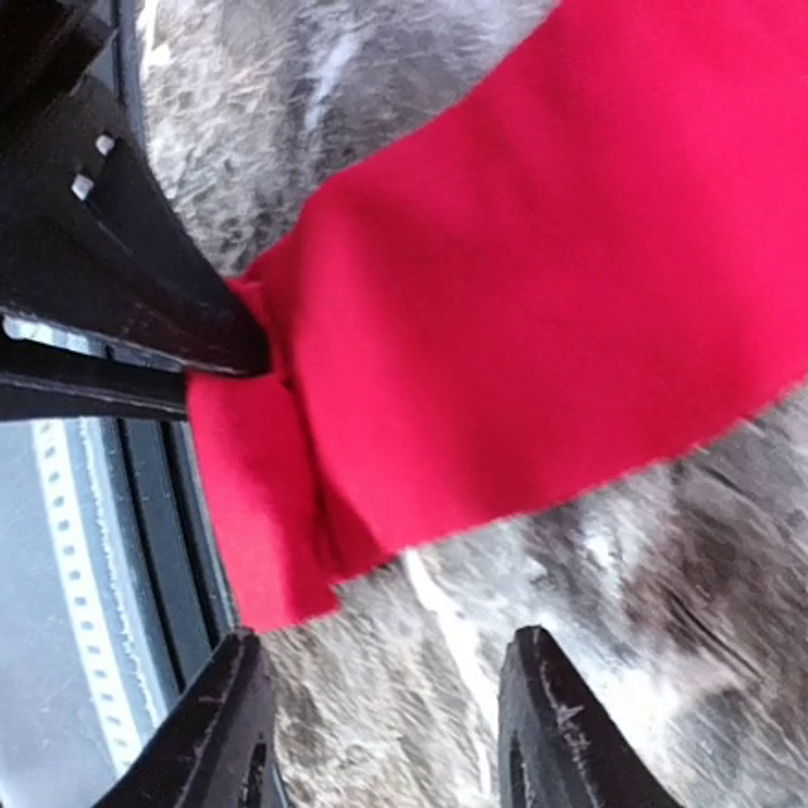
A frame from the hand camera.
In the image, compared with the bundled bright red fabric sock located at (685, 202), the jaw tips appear lower.
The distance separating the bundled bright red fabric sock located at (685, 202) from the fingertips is 8.3 cm.
